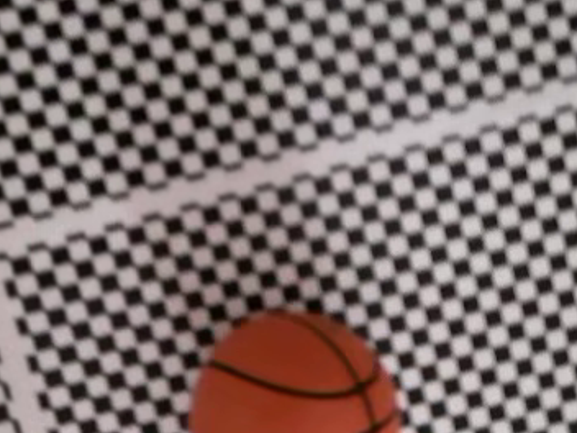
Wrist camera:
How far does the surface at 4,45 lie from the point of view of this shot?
Approx. 172 mm
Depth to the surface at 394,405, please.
Approx. 167 mm
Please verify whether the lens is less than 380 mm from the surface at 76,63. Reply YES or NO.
YES
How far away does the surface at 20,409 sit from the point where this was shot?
Approx. 186 mm
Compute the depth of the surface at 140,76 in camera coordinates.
Approx. 178 mm
